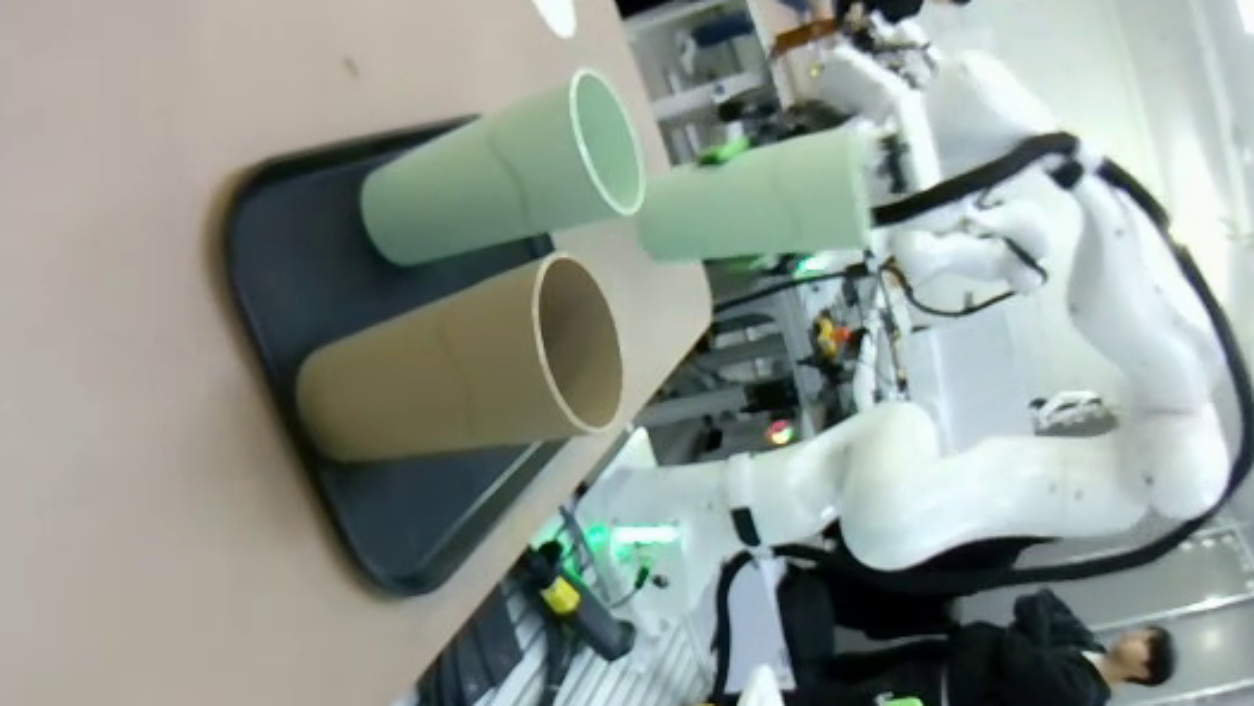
<question>will need to grip the tan cup at (508, 361), how wide is it
A: 0.034 m
B: 0.070 m</question>
<answer>B</answer>
<question>What is the depth value of the tan cup at (508, 361)?
A: 0.529 m
B: 0.357 m</question>
<answer>B</answer>
<question>Check the length of the tan cup at (508, 361).
A: 0.164 m
B: 0.321 m
C: 0.084 m
D: 0.627 m</question>
<answer>A</answer>
<question>please estimate depth for the tray
A: 0.814 m
B: 0.436 m
C: 1.519 m</question>
<answer>B</answer>
